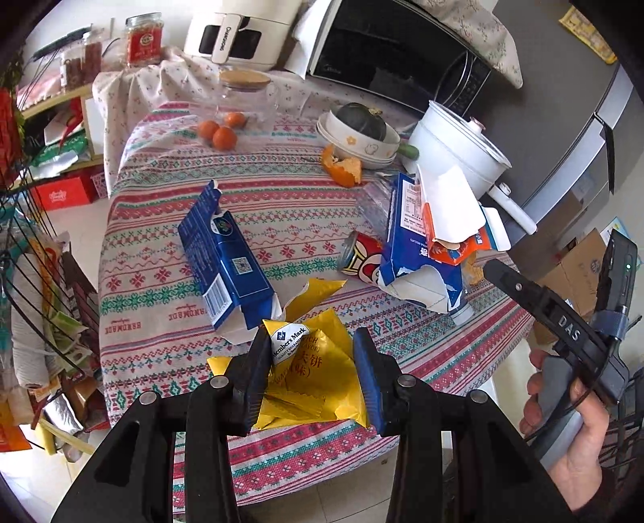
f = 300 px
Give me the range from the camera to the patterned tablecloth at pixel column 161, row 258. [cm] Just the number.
23
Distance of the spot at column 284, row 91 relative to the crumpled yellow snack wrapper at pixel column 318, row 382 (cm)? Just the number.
56
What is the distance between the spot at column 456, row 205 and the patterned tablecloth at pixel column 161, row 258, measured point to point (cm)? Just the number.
31
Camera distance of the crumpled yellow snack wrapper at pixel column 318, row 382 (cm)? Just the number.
10
